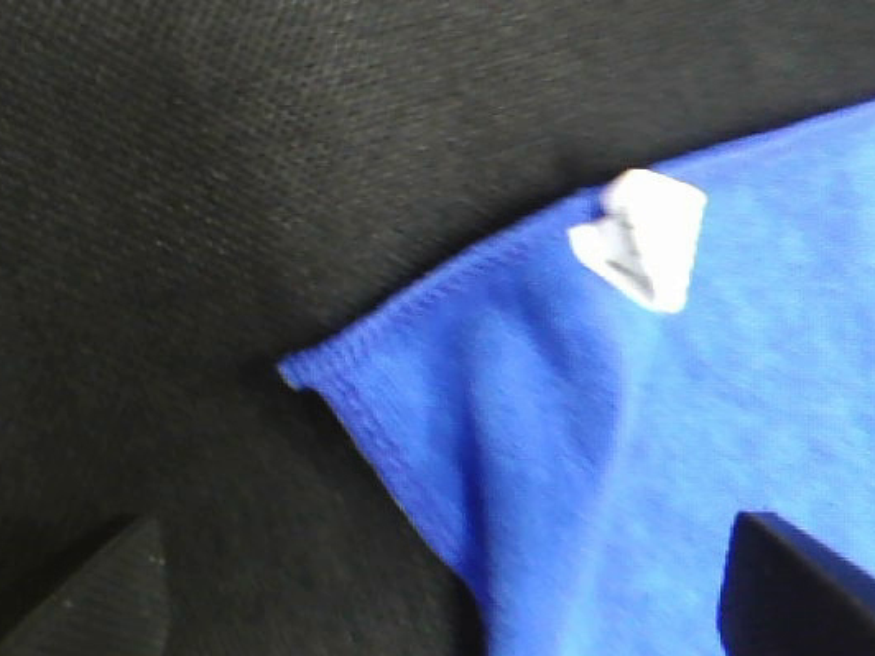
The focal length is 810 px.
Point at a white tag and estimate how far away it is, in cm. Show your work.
Pixel: (640, 247)
Opposite edges: (622, 290), (647, 169)
Size in the image = sqrt((647 - 622)^2 + (290 - 169)^2) = 124 px
Real size: about 2.3 cm
Distance = focal length * real size / size in the image = 810 * 2.3 / 124 = 15.0 cm
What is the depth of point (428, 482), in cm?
14.2
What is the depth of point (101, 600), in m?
0.089
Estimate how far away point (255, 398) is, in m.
0.132
